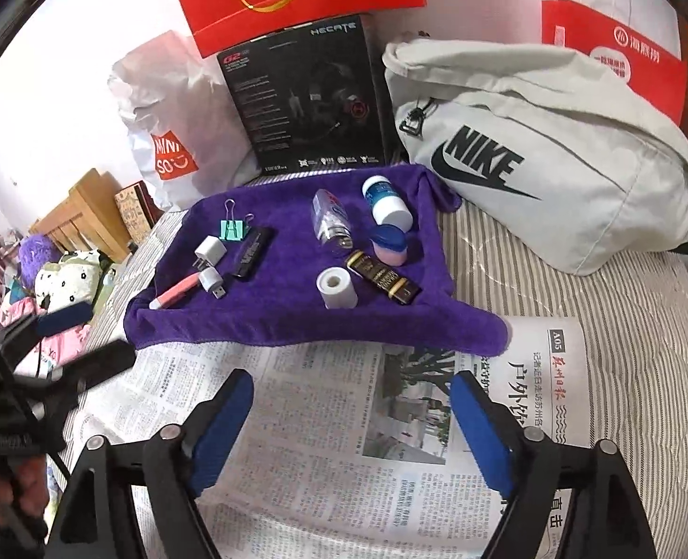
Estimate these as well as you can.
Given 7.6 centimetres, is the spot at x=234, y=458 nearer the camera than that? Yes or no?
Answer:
No.
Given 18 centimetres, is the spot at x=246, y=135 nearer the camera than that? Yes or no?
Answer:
No.
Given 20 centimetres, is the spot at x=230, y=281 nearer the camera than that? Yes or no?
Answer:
No.
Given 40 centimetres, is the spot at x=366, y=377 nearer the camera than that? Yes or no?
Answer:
Yes.
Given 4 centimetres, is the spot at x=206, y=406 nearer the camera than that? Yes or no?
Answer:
No.
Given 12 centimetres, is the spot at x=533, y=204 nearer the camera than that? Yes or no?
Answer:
No.
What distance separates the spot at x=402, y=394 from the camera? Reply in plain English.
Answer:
I'd say 19.9 centimetres.
